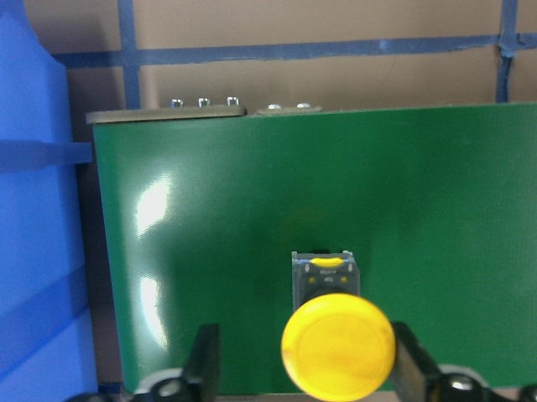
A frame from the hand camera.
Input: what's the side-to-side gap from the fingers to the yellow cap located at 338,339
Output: That's 0.011 m right.
